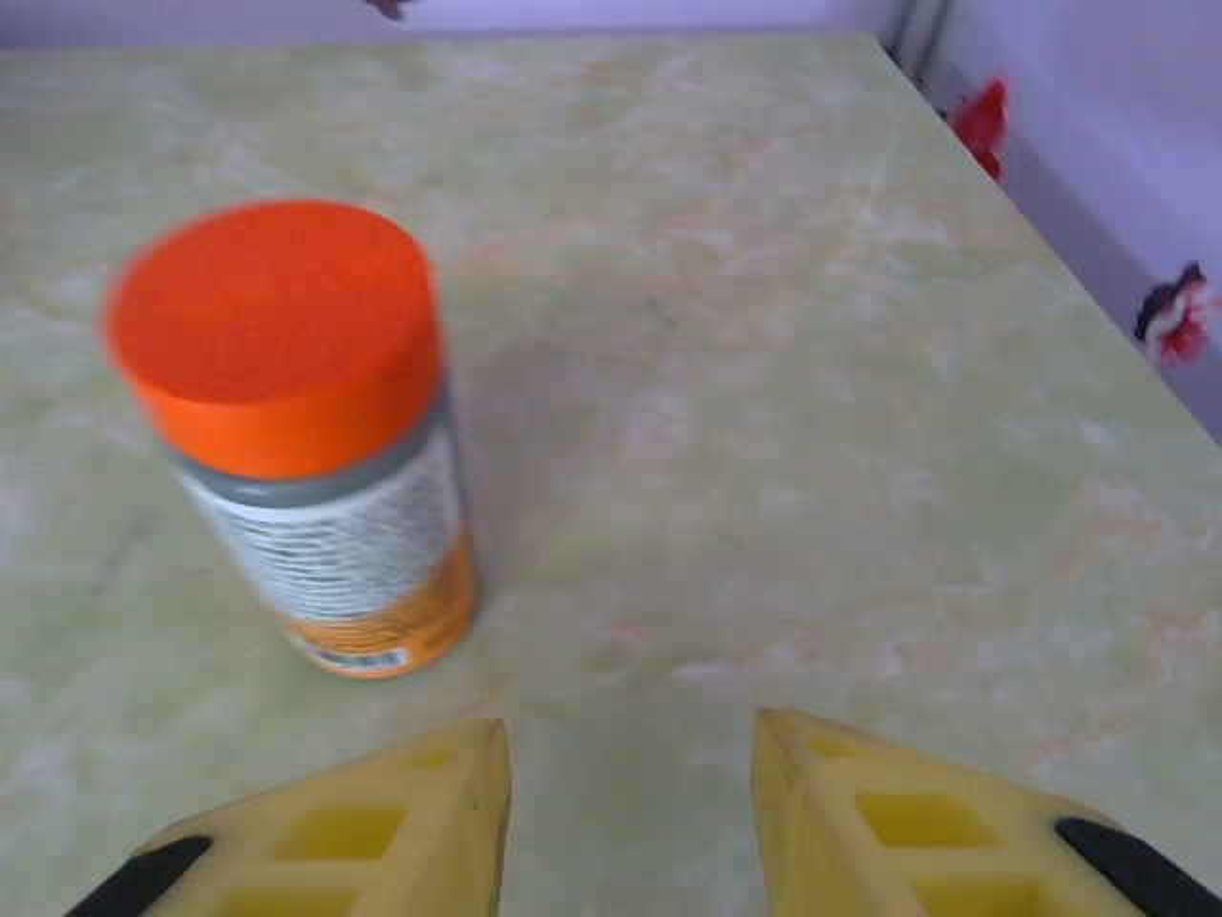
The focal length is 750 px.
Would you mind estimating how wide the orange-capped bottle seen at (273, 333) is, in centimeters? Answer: 5 centimeters.
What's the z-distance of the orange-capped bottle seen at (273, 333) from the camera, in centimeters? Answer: 11 centimeters.
